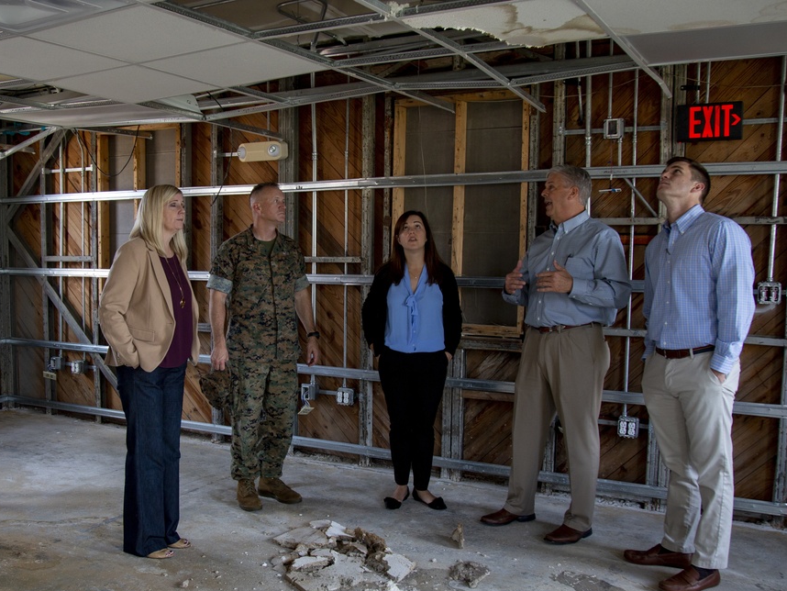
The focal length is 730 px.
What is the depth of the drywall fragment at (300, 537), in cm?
369.3
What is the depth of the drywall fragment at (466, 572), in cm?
330.1
